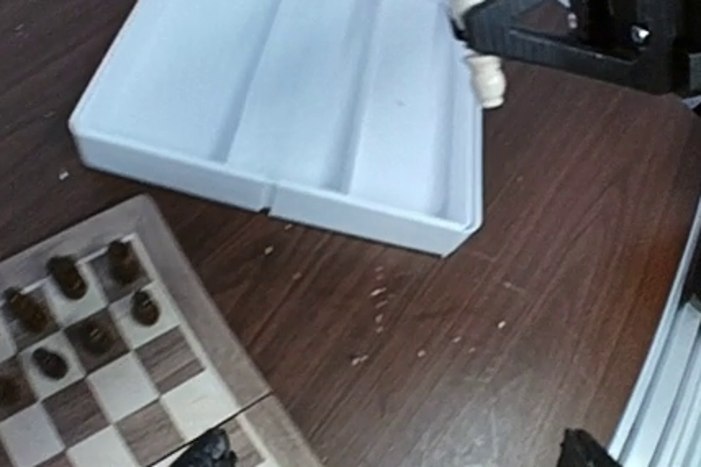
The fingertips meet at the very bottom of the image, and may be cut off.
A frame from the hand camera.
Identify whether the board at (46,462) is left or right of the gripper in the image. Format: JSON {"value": "left"}
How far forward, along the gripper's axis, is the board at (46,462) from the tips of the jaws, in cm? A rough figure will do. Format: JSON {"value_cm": 8}
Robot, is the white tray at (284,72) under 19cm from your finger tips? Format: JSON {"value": false}
